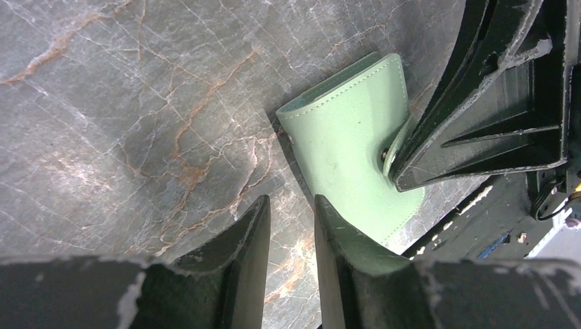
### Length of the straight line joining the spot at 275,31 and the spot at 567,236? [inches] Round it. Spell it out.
Seventeen inches.

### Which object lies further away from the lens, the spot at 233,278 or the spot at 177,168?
The spot at 177,168.

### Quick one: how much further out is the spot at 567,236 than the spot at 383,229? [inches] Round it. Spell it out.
Six inches.

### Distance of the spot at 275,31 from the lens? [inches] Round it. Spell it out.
Six inches.

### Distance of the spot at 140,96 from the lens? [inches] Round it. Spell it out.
Five inches.

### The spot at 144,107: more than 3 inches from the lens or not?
Yes.

